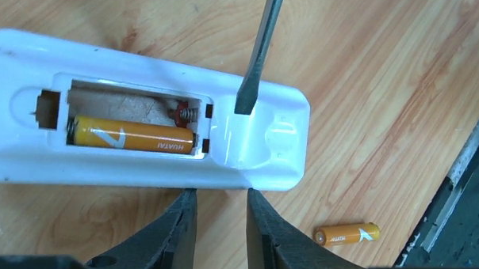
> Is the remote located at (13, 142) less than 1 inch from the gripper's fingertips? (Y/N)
N.
